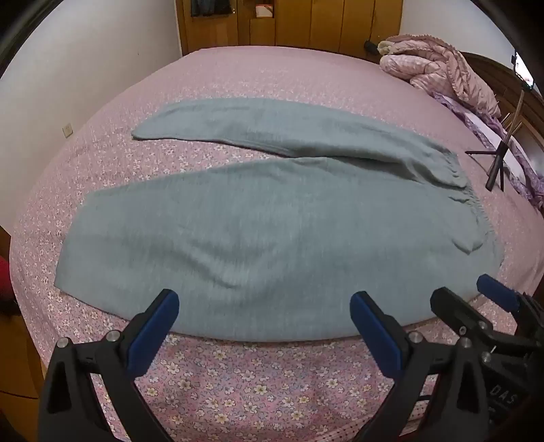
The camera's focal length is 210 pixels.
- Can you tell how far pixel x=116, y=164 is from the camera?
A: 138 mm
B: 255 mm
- B
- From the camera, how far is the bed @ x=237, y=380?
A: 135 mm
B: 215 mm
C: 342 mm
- A
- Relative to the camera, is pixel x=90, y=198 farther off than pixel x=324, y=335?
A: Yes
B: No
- A
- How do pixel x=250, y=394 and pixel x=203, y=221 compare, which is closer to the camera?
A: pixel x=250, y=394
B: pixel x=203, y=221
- A
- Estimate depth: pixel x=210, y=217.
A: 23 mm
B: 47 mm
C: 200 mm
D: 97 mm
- C
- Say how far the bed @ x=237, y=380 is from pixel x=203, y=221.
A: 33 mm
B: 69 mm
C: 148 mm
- C
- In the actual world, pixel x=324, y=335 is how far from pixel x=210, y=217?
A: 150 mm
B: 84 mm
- A
